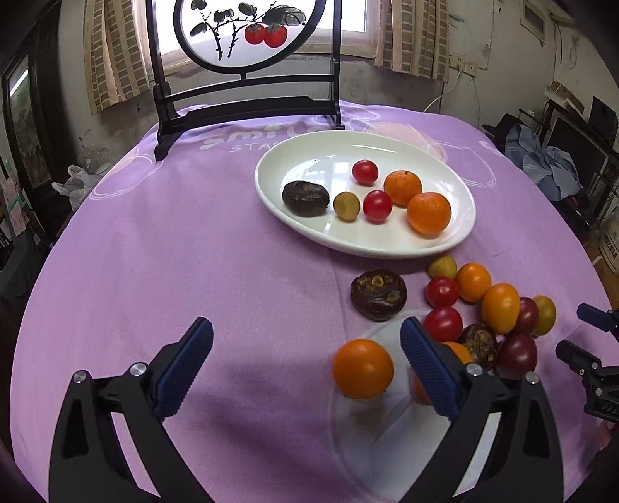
- line length the surface at (295,207) to the surface at (247,287): 8.8 cm
- line length the surface at (129,259) to the surface at (214,268): 10.8 cm
- line length the surface at (260,384) to the surface at (241,182): 23.6 cm
- depth difference (the surface at (295,207) farther than the surface at (260,384)): 8.2 cm
- d_depth(the surface at (408,105), the surface at (241,182)): 61.9 cm
- the surface at (129,259) camera distance: 20.5 cm
- distance from camera to the surface at (214,268): 20.2 cm
- the surface at (247,287) z-depth: 19.0 cm
